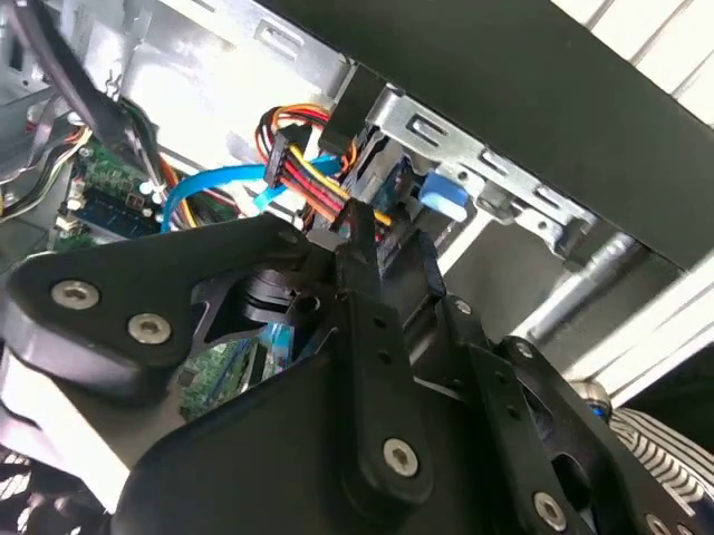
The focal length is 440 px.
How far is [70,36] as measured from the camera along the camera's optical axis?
21.0 centimetres

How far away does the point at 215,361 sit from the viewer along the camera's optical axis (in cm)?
39.9

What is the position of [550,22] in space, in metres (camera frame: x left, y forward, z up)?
(-0.048, 0.107, 0.059)

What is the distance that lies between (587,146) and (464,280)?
0.485ft

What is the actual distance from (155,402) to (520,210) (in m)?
0.13

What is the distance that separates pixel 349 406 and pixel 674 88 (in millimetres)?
330

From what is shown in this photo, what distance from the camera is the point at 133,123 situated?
8.60 inches

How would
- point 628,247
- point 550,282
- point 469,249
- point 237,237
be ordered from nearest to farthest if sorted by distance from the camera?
point 237,237 → point 628,247 → point 550,282 → point 469,249

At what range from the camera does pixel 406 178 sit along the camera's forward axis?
15.4 centimetres

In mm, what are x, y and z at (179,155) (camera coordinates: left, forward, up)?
(123, 309, 77)

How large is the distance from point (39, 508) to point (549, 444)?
1.207ft

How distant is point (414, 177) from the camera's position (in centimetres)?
15.3

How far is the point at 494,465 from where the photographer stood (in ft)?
0.24

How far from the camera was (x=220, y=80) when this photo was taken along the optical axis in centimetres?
28.0

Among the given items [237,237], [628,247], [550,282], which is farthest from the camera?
[550,282]

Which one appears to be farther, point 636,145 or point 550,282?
point 550,282

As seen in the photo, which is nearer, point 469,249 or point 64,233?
point 469,249

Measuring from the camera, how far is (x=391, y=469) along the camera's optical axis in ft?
0.20

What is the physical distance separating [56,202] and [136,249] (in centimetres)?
29.7

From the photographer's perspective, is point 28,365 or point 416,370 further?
point 416,370

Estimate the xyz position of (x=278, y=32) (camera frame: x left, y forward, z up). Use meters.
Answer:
(0.019, 0.112, 0.059)

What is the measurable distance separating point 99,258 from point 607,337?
167 millimetres

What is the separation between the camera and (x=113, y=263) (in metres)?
0.08
